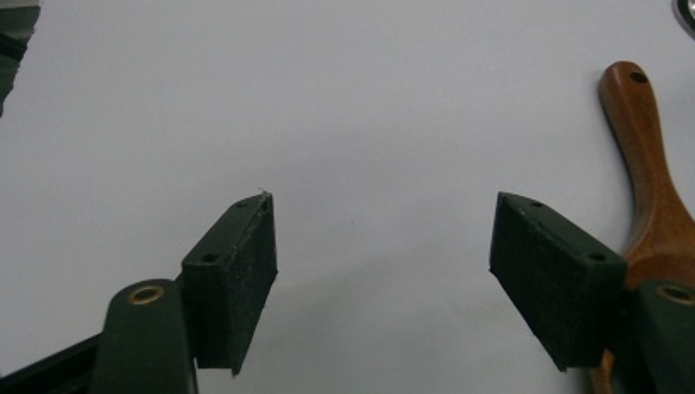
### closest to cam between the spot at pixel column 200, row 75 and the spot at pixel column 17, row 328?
The spot at pixel column 17, row 328.

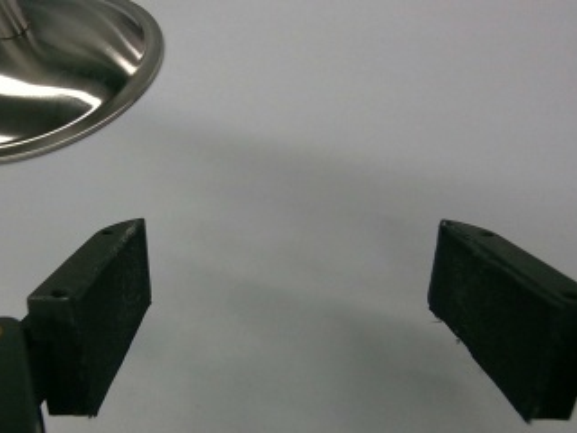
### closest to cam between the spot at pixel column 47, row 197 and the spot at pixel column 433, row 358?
The spot at pixel column 433, row 358.

